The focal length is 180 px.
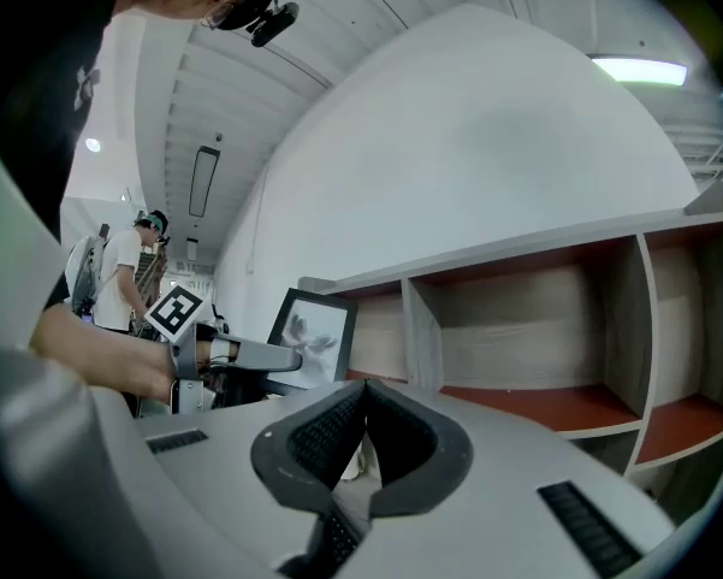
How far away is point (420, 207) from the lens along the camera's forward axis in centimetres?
40.6

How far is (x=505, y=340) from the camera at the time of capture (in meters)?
0.258

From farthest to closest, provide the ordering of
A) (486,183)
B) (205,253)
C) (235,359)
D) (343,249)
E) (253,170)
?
(205,253), (253,170), (343,249), (486,183), (235,359)

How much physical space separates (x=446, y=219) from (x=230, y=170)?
249.2 cm

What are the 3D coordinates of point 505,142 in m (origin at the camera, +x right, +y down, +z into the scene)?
(0.314, -0.323, 0.266)

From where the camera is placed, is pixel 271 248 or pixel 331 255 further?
pixel 271 248

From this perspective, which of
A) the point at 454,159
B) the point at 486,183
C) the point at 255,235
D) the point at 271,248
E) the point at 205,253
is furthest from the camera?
the point at 205,253

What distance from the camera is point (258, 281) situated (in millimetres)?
1170

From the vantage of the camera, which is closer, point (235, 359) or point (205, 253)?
point (235, 359)

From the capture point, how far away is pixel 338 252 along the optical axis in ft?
1.942

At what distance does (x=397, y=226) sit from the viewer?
0.445m

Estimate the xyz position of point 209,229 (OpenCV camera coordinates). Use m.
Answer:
(-2.838, -1.119, 2.752)

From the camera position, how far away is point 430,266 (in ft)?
0.787

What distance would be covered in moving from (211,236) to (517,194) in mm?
4414

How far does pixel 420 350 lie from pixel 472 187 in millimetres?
352

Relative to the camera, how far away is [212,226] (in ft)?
8.873

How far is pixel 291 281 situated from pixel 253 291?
64.4 centimetres

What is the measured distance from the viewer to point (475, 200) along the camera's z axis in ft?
1.043

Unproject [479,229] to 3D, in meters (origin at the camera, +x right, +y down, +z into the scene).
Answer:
(0.233, -0.120, 0.313)

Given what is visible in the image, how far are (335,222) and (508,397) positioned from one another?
0.670 meters

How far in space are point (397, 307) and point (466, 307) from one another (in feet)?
0.507

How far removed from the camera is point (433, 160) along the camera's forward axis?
0.386 m

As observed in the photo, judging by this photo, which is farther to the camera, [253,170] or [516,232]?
[253,170]
